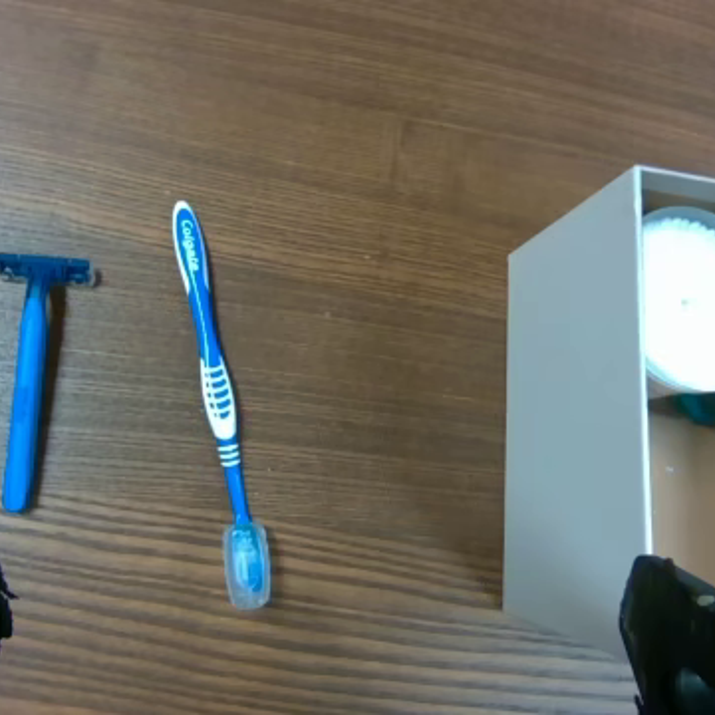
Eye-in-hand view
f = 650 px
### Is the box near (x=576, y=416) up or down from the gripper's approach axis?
down

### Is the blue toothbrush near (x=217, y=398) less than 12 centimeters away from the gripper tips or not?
no

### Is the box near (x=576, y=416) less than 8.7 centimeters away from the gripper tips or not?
no

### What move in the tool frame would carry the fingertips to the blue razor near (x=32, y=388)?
left 12.0 centimeters, down 5.9 centimeters and forward 16.8 centimeters

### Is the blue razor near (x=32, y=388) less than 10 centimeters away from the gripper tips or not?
no

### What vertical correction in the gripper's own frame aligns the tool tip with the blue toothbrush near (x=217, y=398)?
down 7.0 centimeters

